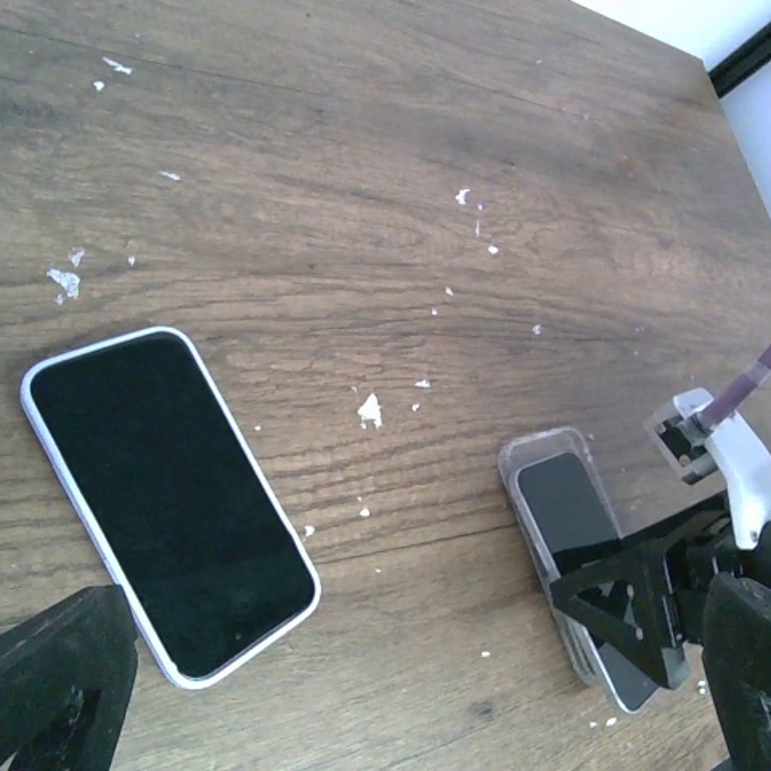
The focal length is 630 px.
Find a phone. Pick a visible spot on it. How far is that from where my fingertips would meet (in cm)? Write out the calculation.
Where the fingertips would meet: pixel (418, 620), depth ≈ 9.5 cm
Phone: pixel (156, 466), depth ≈ 27.2 cm
Ahead = object depth - fingertip depth = 27.2 - 9.5 = 17.7 cm
Right of the fingertips ≈ -11.3 cm
Down from the fingertips ≈ -0.2 cm
Distance = √(ahead² + right² + down²) = √(17.7² + (-11.3)² + (-0.2)²) = 21.0 cm
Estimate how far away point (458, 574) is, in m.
0.348
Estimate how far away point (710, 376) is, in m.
0.559
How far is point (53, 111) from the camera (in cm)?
31.5
